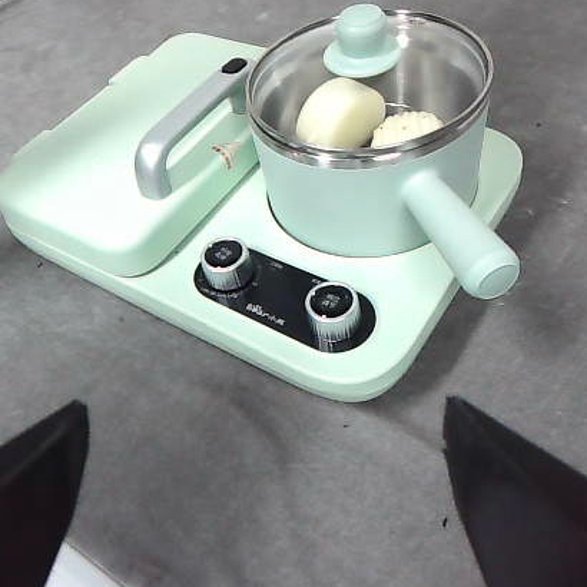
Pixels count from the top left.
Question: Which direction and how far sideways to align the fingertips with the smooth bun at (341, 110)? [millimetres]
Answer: Right by 52 mm.

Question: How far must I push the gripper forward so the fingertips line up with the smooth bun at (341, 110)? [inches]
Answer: 13.4 in.

